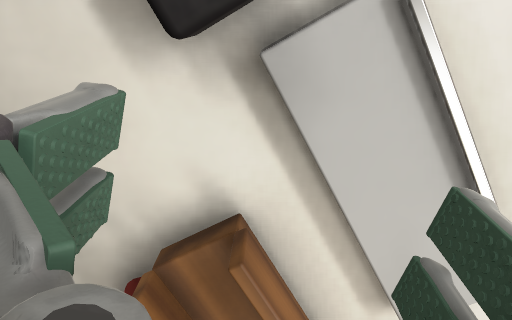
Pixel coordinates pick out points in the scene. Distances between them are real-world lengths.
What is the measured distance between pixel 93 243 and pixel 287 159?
0.528 ft

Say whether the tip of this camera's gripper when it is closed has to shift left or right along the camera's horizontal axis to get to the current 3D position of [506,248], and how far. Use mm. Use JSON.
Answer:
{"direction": "right", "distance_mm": 60}

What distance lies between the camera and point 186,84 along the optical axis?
0.733ft

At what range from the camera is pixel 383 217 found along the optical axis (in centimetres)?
22.7

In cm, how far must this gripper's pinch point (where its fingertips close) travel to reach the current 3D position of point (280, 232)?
13.8

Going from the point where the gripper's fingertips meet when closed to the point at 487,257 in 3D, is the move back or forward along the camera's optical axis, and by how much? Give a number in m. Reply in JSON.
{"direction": "back", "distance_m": 0.029}

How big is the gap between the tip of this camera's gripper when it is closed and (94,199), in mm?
59

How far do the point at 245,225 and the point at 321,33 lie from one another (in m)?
0.14

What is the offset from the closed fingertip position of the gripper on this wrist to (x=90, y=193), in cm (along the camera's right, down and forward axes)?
(-5.7, -0.5, -1.7)

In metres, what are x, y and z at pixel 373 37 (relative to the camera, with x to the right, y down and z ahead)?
(0.061, -0.064, 0.188)

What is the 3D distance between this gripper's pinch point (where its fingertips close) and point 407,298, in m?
0.06

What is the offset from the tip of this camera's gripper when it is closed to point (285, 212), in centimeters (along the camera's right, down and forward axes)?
(1.5, 2.2, 12.6)

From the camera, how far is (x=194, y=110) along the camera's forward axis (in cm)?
22.9

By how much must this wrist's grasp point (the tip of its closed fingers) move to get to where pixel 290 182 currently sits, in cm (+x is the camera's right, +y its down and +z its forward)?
(1.8, 0.0, 11.7)

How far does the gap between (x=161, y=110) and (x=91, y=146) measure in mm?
133

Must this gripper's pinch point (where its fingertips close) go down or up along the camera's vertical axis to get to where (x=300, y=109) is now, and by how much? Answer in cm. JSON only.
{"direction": "up", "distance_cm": 4.4}

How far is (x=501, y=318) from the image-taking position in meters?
0.09

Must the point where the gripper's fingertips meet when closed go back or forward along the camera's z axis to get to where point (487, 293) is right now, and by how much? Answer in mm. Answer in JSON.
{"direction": "back", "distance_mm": 32}

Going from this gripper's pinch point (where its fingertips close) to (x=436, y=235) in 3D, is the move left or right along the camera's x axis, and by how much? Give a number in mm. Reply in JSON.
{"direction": "right", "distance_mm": 56}

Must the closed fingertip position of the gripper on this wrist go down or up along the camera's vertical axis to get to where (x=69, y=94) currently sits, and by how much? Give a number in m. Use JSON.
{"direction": "up", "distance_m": 0.033}
